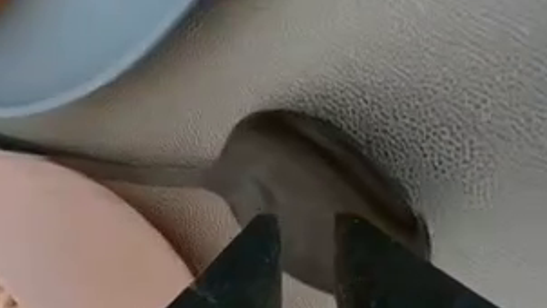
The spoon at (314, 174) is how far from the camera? 140 mm
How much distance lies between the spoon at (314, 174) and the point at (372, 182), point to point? 14 mm
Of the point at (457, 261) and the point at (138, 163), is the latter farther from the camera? Yes
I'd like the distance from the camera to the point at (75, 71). 167 mm
